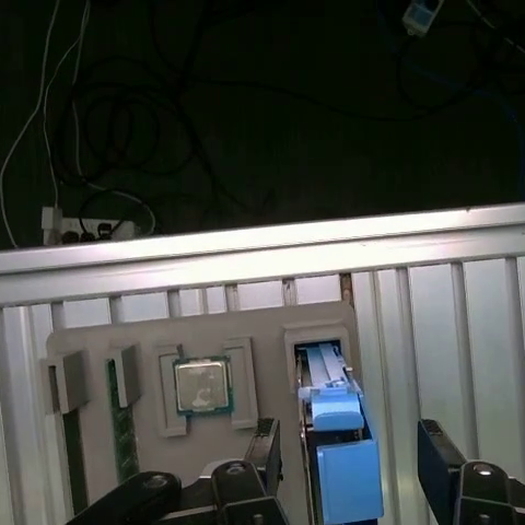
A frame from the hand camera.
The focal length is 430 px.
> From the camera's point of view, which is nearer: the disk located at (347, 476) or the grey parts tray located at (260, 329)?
The disk, it seems.
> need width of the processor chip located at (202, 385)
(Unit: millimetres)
Somewhere near 35 millimetres.
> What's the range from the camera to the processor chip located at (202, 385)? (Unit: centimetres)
That's 27.7 centimetres.
